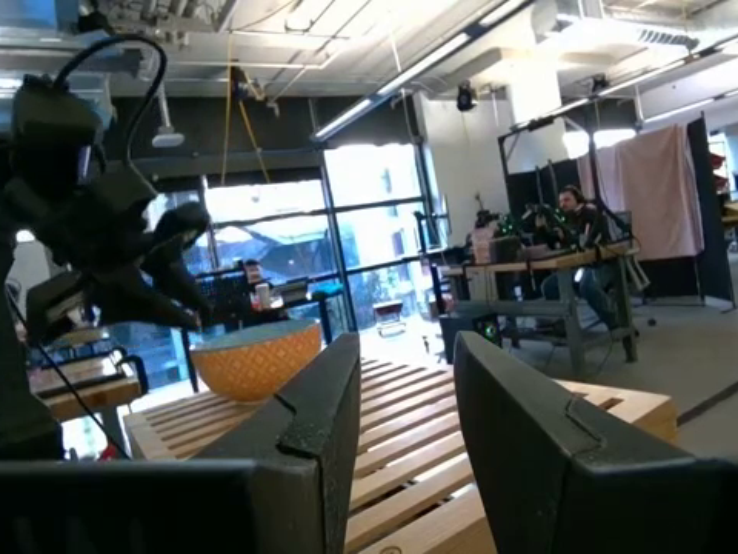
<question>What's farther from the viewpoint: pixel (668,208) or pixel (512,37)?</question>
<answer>Pixel (512,37)</answer>
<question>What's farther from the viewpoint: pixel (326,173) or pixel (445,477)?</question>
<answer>Pixel (326,173)</answer>
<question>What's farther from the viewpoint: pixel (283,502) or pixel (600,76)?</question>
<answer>Pixel (600,76)</answer>
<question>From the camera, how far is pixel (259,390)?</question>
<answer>0.44 meters</answer>
